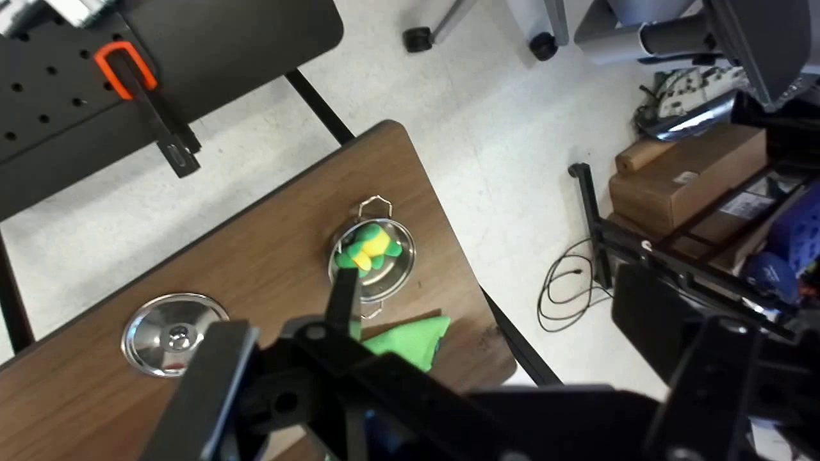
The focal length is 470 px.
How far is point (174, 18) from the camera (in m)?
0.39
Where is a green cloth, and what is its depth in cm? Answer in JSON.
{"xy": [408, 340], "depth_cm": 58.1}
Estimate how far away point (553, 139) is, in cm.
154.4
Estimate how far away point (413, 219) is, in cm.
53.7
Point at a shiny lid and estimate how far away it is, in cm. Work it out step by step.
Location: (163, 333)
Opposite edges: (138, 368), (199, 294)
Apparent size = √((199 - 138)² + (368 - 294)²) = 96 px
True size ≈ 9.5 cm
Depth = focal length · true size / apparent size = 470 · 9.5 / 96 = 46.5 cm
